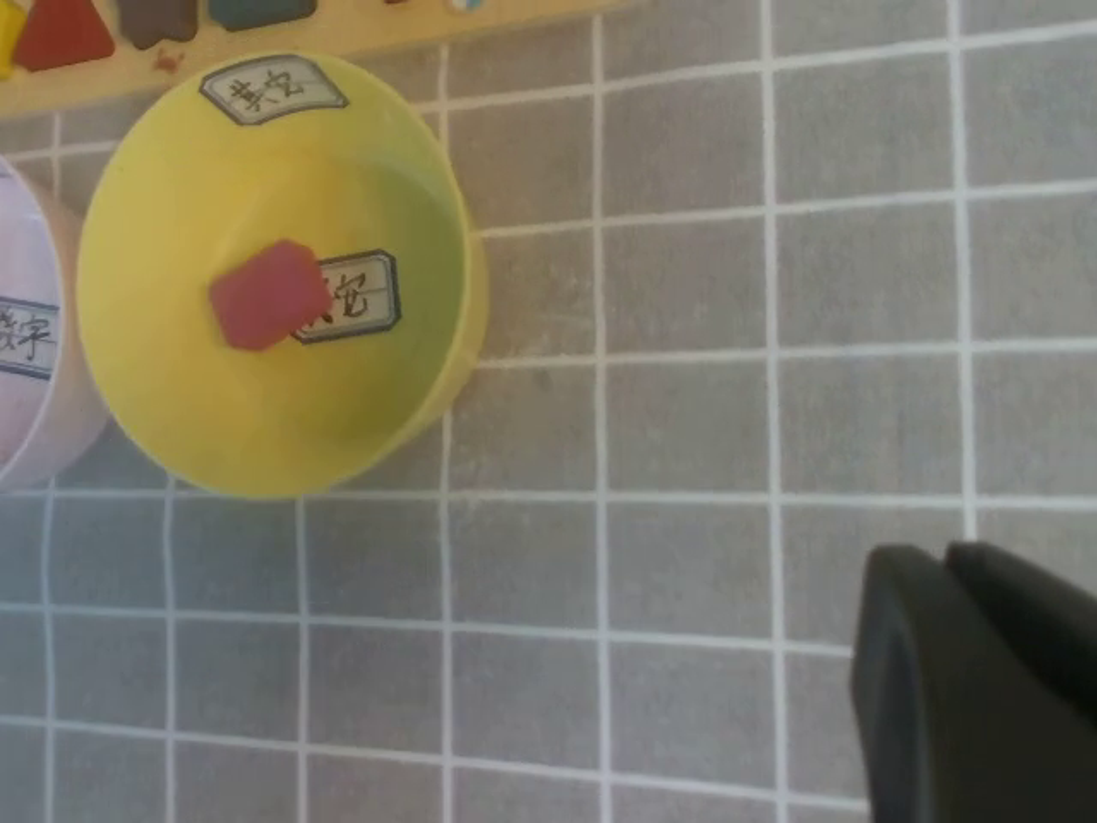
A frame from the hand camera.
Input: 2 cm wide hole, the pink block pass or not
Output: nope
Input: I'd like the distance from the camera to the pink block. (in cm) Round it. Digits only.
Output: 32
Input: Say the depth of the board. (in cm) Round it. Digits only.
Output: 32
